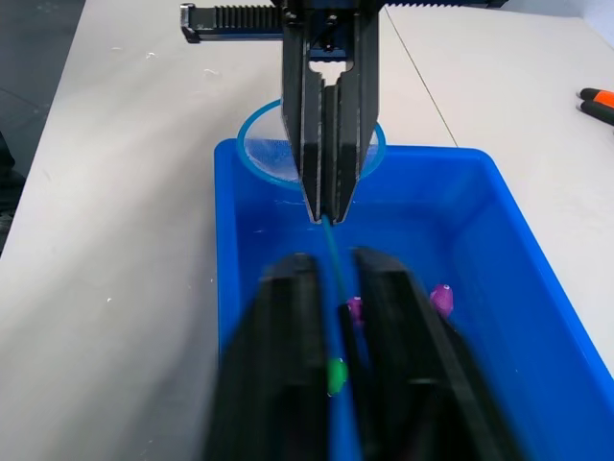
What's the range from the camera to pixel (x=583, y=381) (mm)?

198 millimetres

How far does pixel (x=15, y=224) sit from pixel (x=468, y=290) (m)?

0.326 metres

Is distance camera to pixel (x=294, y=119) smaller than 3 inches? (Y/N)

N

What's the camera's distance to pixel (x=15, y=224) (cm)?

25.5 centimetres

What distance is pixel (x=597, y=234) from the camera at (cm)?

34.9 centimetres

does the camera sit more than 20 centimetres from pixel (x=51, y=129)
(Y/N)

Y

